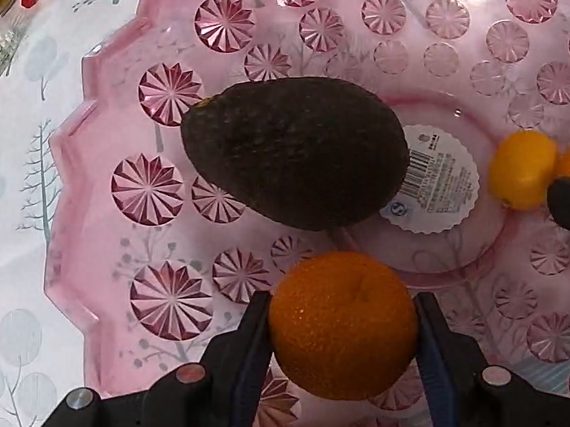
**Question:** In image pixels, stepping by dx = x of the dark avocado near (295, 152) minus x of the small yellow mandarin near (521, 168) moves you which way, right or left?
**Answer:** Left

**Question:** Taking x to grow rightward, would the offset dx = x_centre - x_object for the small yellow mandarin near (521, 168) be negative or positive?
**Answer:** Negative

